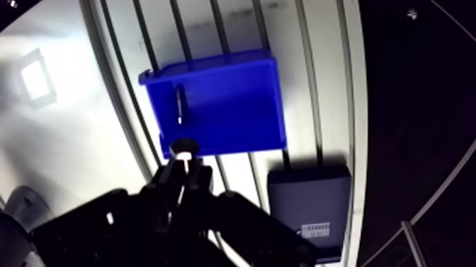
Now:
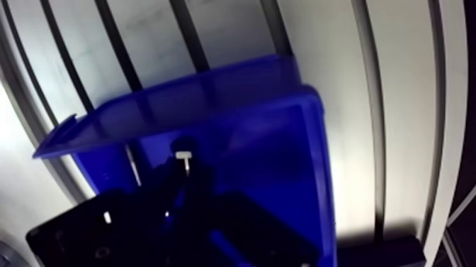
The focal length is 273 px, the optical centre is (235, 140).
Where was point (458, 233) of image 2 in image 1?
[424, 234]
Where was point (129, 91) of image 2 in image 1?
[184, 59]
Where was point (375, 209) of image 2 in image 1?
[316, 142]
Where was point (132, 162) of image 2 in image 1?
[178, 100]
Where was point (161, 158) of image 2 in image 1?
[196, 99]
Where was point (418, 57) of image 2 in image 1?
[334, 52]
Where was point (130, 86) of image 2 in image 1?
[185, 57]
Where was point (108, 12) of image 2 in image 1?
[178, 17]
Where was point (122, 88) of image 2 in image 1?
[179, 58]
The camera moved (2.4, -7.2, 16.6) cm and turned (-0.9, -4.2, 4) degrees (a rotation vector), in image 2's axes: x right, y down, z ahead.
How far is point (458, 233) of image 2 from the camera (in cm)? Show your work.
Match in image 1: (424, 234)
Lens distortion: too large to triangulate
Estimated depth ≈ 140.6 cm
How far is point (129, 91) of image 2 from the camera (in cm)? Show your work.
Match in image 1: (184, 59)
Lens distortion: too large to triangulate
Estimated depth ≈ 17.6 cm
